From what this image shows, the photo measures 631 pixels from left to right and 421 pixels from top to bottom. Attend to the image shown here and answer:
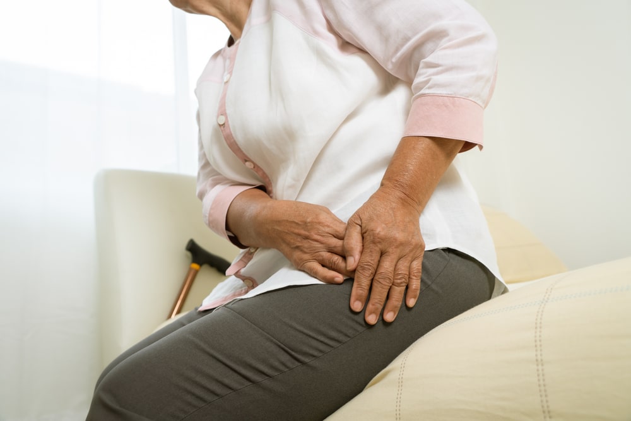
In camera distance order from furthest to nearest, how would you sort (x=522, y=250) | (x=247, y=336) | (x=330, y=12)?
1. (x=522, y=250)
2. (x=330, y=12)
3. (x=247, y=336)

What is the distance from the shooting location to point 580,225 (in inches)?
83.0

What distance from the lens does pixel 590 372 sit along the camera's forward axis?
0.41 meters

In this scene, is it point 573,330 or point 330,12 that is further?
point 330,12

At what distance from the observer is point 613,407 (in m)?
0.39

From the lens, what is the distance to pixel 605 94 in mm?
1947

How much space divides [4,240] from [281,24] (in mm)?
1318

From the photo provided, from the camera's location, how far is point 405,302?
637 mm

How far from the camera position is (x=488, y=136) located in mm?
2438

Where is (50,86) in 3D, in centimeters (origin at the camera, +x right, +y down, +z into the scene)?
(-96, -45, 169)

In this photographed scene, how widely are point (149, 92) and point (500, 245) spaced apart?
1538mm

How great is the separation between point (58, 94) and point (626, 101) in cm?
221

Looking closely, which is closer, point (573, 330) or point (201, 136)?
point (573, 330)

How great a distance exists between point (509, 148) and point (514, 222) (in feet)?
1.74

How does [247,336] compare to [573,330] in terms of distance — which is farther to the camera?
[247,336]

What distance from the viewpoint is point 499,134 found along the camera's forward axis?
7.94 ft

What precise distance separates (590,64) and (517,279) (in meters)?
1.01

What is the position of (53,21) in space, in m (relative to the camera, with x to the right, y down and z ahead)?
(-0.96, -0.69, 1.70)

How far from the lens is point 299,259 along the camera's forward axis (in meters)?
0.70

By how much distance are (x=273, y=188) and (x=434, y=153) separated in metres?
0.38

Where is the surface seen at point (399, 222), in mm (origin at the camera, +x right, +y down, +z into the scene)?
(117, 17, 651)

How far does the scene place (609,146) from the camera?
1.95m

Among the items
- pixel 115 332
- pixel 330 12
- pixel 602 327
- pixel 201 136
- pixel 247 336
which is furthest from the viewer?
pixel 115 332
